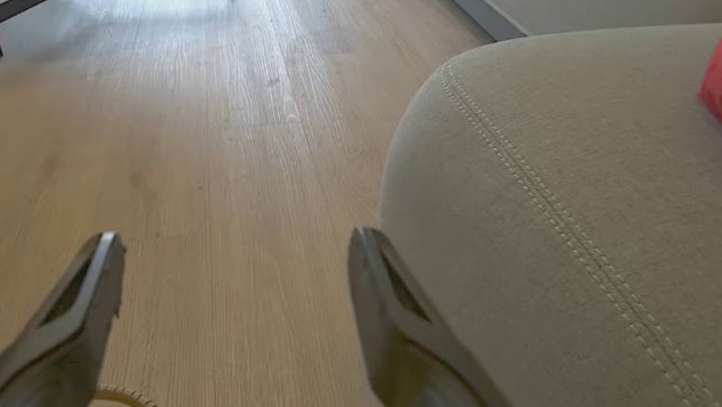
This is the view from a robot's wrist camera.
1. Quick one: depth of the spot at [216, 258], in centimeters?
76.8 centimeters
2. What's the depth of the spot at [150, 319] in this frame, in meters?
0.678 meters
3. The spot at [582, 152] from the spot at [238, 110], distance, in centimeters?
80.2 centimeters
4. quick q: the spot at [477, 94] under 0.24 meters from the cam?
no
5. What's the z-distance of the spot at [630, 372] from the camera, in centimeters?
28.7 centimeters
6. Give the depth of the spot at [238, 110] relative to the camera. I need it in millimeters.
1073 millimeters
